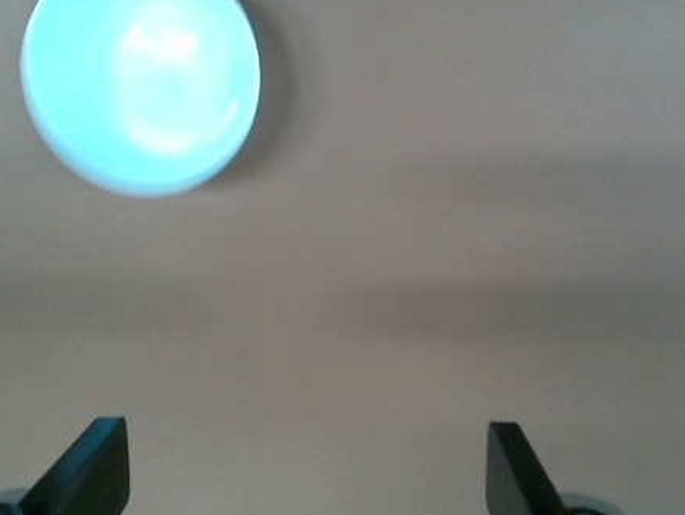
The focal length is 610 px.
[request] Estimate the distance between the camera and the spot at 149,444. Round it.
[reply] ~40 cm
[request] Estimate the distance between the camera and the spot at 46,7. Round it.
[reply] ~30 cm
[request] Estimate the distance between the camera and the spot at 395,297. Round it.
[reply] ~38 cm
